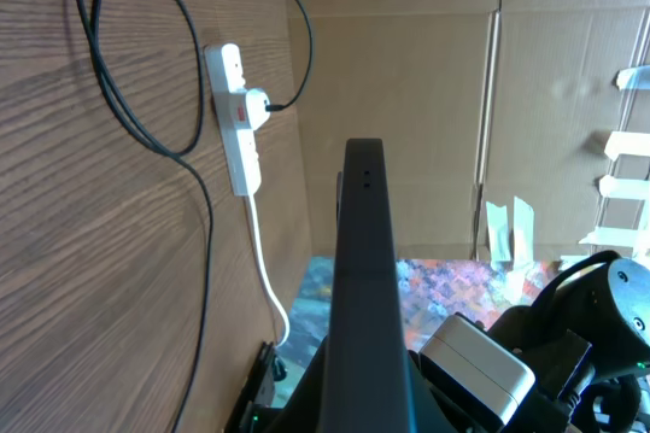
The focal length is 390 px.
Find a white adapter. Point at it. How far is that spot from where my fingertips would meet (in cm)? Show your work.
Where the fingertips would meet: pixel (365, 355), depth: about 9.5 cm
White adapter: pixel (241, 103), depth: about 50.1 cm
Forward = object depth - fingertip depth = 50.1 - 9.5 = 40.6 cm
Right of the fingertips: about -16.3 cm
Down from the fingertips: about -17.9 cm
Distance = sqrt(forward^2 + right^2 + down^2) = sqrt(40.6^2 + (-16.3)^2 + (-17.9)^2) = 47.3 cm
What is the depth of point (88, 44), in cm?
30.8
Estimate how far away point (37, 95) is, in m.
0.27
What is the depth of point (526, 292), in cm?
112.0
